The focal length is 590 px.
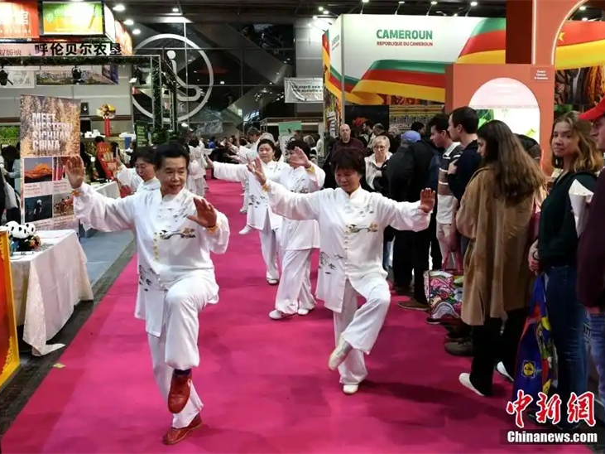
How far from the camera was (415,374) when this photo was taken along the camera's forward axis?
380 cm

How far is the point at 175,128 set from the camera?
1069 cm

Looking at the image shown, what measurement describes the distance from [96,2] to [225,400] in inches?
376

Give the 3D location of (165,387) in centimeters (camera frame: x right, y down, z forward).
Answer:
(-70, 82, 301)

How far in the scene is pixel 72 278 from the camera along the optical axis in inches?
205

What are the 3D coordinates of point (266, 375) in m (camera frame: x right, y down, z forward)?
(-0.24, 0.97, 3.85)

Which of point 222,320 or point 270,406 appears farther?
point 222,320

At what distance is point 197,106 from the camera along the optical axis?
77.8 ft

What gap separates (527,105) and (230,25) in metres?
17.8

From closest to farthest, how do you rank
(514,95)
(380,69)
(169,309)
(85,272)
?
(169,309)
(85,272)
(514,95)
(380,69)

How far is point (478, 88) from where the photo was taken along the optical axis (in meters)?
6.44

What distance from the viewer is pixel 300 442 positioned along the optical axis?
9.66 feet

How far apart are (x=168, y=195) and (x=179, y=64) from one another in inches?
831

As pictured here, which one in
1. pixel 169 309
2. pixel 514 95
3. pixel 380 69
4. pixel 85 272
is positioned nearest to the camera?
pixel 169 309

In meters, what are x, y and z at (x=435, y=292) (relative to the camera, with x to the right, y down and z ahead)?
(0.88, 0.44, 3.92)

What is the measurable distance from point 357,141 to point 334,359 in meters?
3.47

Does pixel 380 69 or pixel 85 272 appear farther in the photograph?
pixel 380 69

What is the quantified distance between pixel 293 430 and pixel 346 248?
3.44 feet

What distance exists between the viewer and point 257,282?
660 cm

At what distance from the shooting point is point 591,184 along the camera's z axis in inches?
101

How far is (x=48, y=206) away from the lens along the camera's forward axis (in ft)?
16.3

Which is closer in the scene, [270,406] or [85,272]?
[270,406]

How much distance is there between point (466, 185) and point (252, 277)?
3672 millimetres
